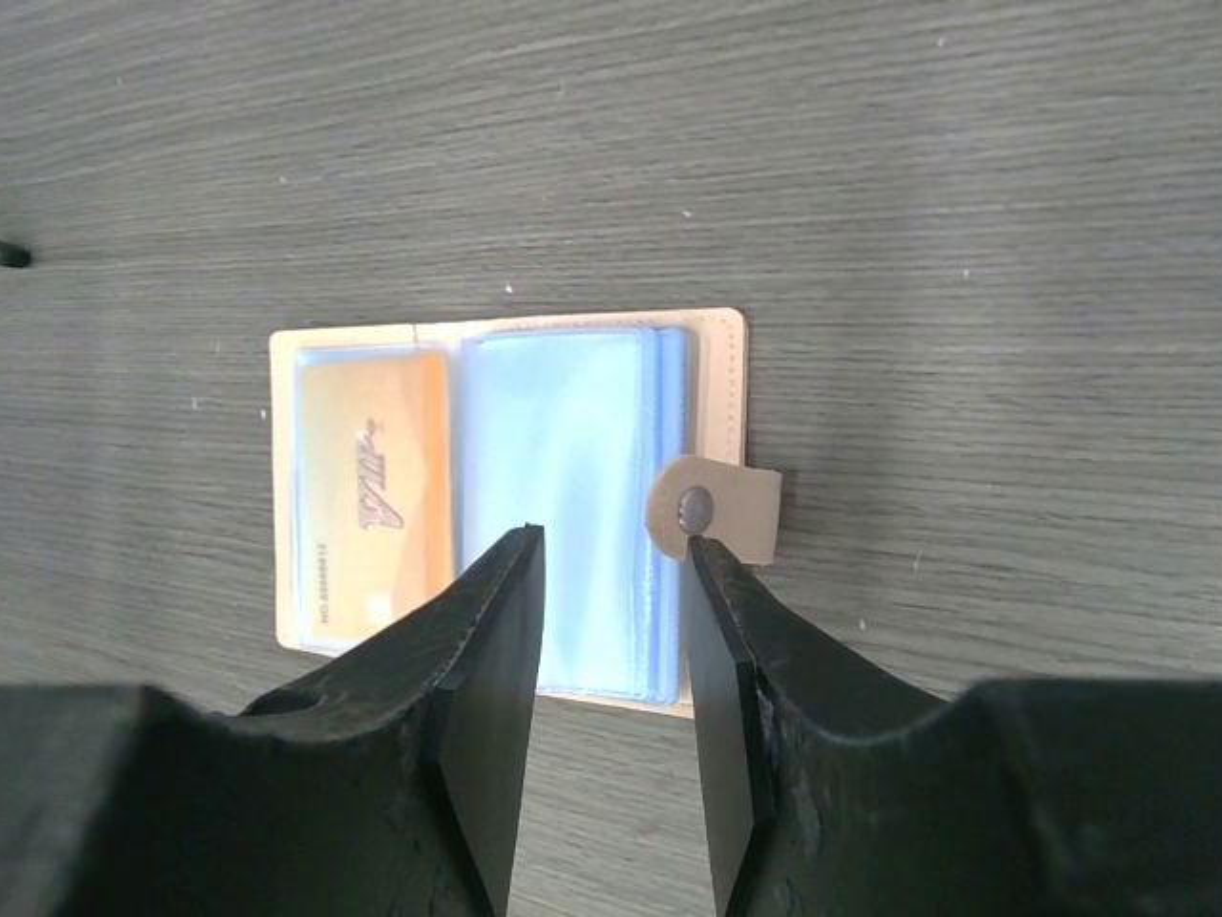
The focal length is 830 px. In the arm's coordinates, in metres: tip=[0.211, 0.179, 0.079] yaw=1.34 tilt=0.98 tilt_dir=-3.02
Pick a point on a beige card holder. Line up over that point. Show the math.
Beige card holder: at (716, 325)
Spot straight below the gripper: (731, 532)
Gap right in the picture ≈ -0.002 m
Gap up in the picture ≈ 0.052 m
Picture right, in the arm's axes = (cos(yaw), sin(yaw)) = (cos(1.34), sin(1.34)) = (0.229, 0.973)
Picture up, in the arm's axes = (-sin(yaw), cos(yaw)) = (-0.973, 0.229)
Move = gap right × picture right + gap up × picture up = -0.002 × (0.229, 0.973) + 0.052 × (-0.973, 0.229) = (-0.051, 0.010) m
Target = tip + move = (0.211, 0.179) + (-0.051, 0.010) = (0.160, 0.189) m
Distance to move = √((-0.051)² + 0.010²) = 0.052 m
Already lined up (within 0.02 m)? 0.052 ≥ 0.02, so no
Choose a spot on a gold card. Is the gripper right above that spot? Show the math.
Gold card: at (373, 402)
Spot straight below the gripper: (731, 532)
Gap right in the picture ≈ -0.110 m
Gap up in the picture ≈ 0.036 m
Picture right, in the arm's axes = (cos(yaw), sin(yaw)) = (cos(1.34), sin(1.34)) = (0.229, 0.973)
Picture up, in the arm's axes = (-sin(yaw), cos(yaw)) = (-0.973, 0.229)
Move = gap right × picture right + gap up × picture up = -0.110 × (0.229, 0.973) + 0.036 × (-0.973, 0.229) = (-0.060, -0.099) m
Target = tip + move = (0.211, 0.179) + (-0.060, -0.099) = (0.151, 0.080) m
Distance to move = √((-0.060)² + (-0.099)²) = 0.116 m
Lined up (within 0.02 m)? 0.116 ≥ 0.02, so no
